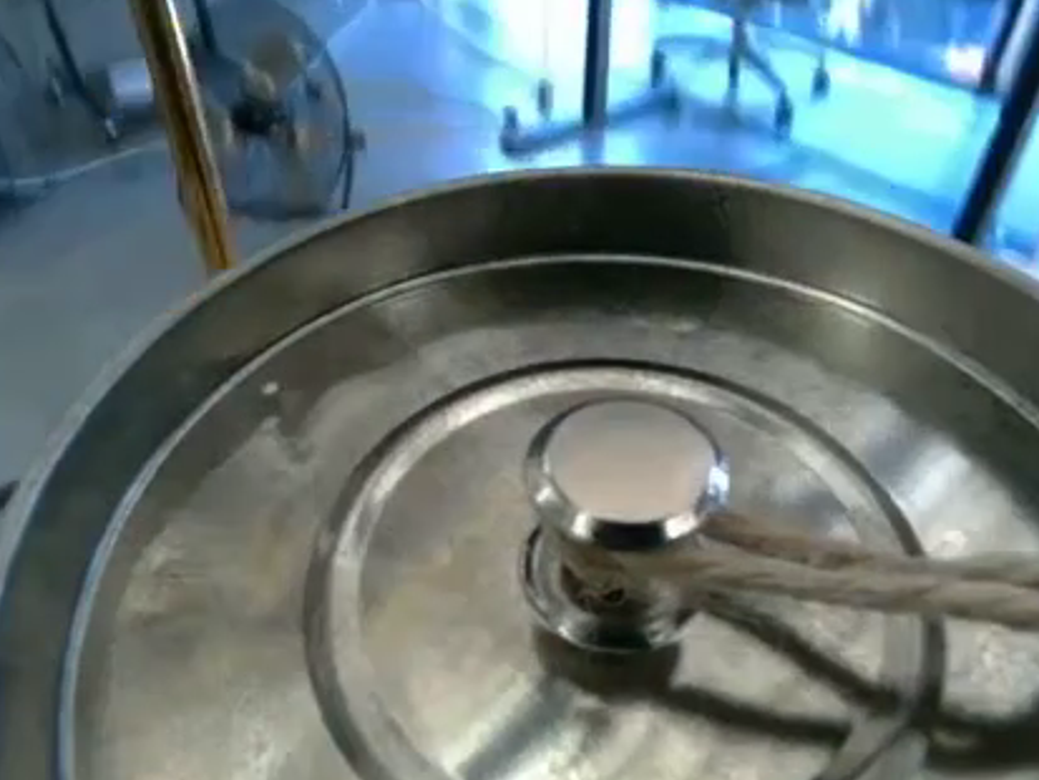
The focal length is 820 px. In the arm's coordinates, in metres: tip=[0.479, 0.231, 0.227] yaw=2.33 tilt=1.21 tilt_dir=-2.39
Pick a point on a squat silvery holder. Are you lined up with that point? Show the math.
Squat silvery holder: at (592, 534)
Going straight down, the gripper lands at: (570, 590)
Gap right in the picture ≈ 0.001 m
Gap up in the picture ≈ -0.006 m (measured parallel to the ground, though from here the point appears above the landing spot)
Picture right, in the arm's axes = (cos(yaw), sin(yaw)) = (cos(2.33), sin(2.33)) = (-0.688, 0.725)
Picture up, in the arm's axes = (-sin(yaw), cos(yaw)) = (-0.725, -0.688)
Move = gap right * picture right + gap up * picture up = 0.001 * (-0.688, 0.725) + (-0.006) * (-0.725, -0.688) = (0.004, 0.005) m
New position = tip + move = (0.479, 0.231) + (0.004, 0.005) = (0.483, 0.236) m
Distance to move = sqrt(0.004^2 + 0.005^2) = 0.006 m
Lined up (within 0.02 m)? 0.006 < 0.02, so yes
